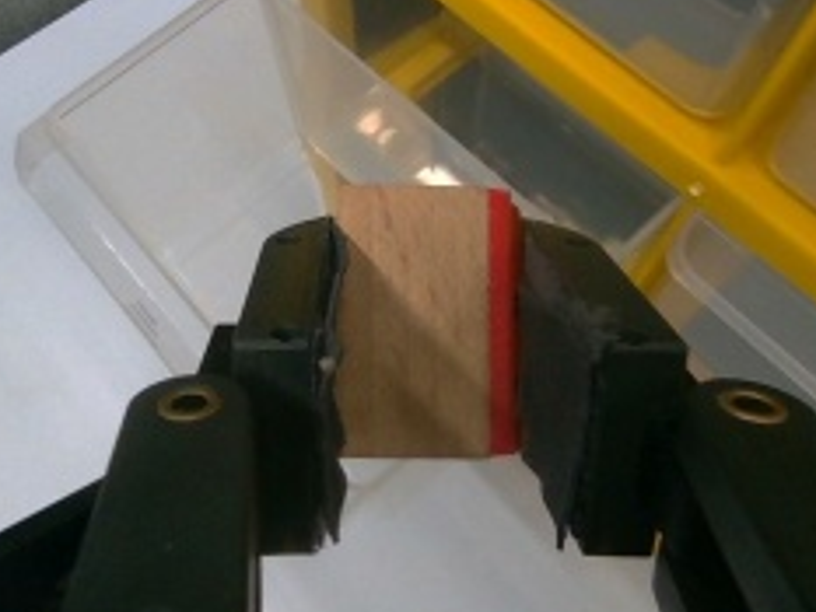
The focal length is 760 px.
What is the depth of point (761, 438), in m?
0.065
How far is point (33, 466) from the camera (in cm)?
34.5
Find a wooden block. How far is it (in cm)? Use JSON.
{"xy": [425, 319], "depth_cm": 9.6}
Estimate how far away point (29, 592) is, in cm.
6.3
